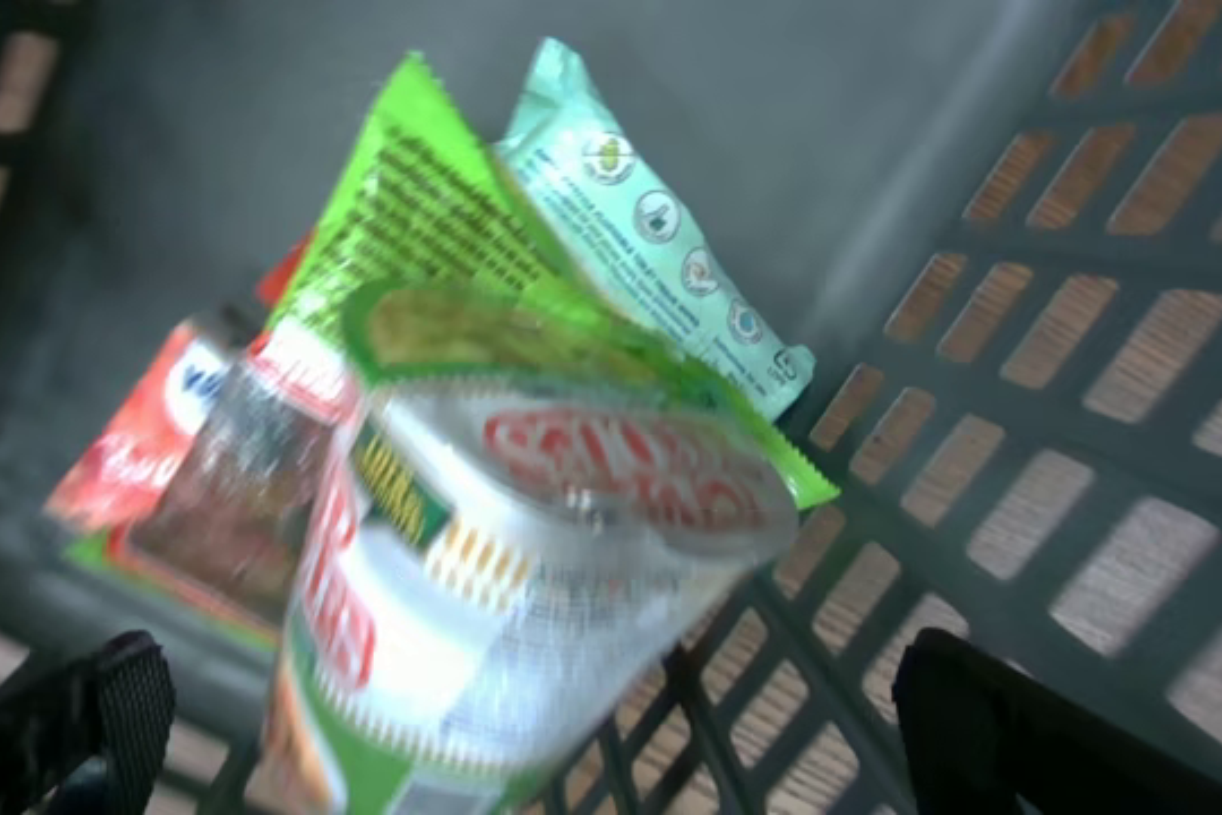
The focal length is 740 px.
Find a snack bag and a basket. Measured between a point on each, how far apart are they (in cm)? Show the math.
Snack bag: at (623, 225), depth ≈ 18.4 cm
Basket: at (960, 166), depth ≈ 20.5 cm
Offset in the image plane ≈ 10.0 cm
Depth offset = 20.5 - 18.4 = 2.1 cm
Total distance = sqrt(offset in the image plane^2 + depth offset^2) = sqrt(10.0^2 + 2.1^2) = 10.2 cm
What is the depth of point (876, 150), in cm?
21.1
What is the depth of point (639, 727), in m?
0.21
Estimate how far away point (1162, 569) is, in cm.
11.4
